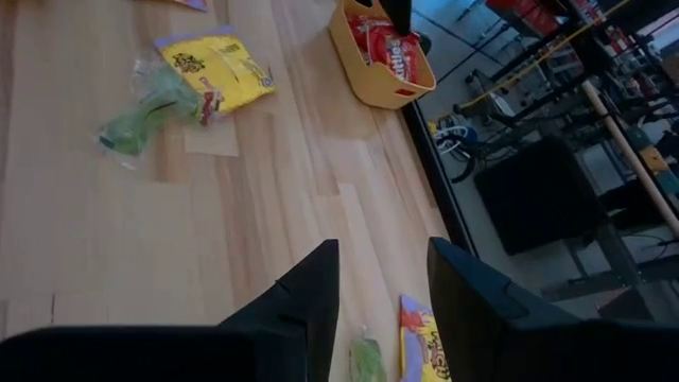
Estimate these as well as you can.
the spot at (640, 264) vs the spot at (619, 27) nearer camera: The spot at (640, 264).
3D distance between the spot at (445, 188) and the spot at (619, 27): 294.1 centimetres.
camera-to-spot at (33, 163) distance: 18.8 centimetres.
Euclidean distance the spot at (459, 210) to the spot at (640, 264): 235.5 centimetres.
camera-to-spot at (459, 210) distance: 42.1 centimetres.
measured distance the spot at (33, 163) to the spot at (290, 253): 16.4 centimetres.
